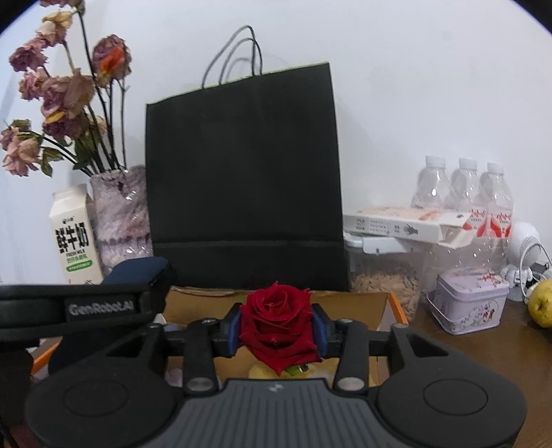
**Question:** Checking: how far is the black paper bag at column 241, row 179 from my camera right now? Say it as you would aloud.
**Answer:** Twenty-eight centimetres.

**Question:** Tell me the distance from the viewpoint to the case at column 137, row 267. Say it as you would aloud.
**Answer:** Nineteen centimetres.

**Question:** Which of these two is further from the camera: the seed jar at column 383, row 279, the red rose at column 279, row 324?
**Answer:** The seed jar.

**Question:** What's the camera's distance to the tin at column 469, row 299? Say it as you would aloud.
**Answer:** Twenty-five centimetres.

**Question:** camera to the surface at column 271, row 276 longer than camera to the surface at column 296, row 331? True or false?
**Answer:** True.

